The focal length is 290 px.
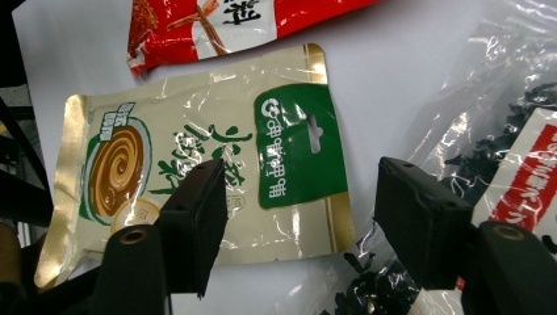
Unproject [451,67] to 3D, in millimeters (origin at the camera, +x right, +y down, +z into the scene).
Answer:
(96, -50, 157)

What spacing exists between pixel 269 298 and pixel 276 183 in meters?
0.059

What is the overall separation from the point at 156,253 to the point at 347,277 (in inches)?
3.57

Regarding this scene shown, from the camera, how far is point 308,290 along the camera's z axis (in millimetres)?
140

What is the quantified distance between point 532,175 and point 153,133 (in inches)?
7.61

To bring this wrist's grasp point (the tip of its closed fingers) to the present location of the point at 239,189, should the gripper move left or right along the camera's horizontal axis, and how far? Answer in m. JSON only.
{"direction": "left", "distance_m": 0.031}

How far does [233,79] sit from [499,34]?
0.511 feet

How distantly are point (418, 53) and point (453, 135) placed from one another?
60 mm

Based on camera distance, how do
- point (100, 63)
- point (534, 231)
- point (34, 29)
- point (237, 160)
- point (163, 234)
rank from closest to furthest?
point (163, 234) → point (534, 231) → point (237, 160) → point (100, 63) → point (34, 29)

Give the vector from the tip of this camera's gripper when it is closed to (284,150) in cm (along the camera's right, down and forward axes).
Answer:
(-0.5, -1.1, 4.9)

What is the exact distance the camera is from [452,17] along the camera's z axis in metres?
0.168

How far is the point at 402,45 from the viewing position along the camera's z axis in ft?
0.557

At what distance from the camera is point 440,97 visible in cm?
15.2

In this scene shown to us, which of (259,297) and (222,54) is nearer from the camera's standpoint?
(259,297)

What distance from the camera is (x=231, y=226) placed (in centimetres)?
15.9

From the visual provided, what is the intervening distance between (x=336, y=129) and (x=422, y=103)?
1.95 inches

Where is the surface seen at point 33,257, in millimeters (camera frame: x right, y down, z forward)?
(-218, 89, 252)

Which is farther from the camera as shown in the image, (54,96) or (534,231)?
(54,96)

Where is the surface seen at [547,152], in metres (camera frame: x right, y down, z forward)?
(0.108, -0.002, 0.114)

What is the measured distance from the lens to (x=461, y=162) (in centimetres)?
12.4

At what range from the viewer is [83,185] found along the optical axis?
0.177 m

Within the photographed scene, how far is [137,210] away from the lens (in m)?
0.160

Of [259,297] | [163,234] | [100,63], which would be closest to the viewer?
[163,234]

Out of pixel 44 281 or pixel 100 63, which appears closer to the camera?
pixel 44 281

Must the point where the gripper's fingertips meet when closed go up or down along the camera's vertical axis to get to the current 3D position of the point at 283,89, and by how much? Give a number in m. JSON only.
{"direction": "up", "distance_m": 0.048}

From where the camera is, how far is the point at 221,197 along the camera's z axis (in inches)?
3.62

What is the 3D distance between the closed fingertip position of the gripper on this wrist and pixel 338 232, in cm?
3.7
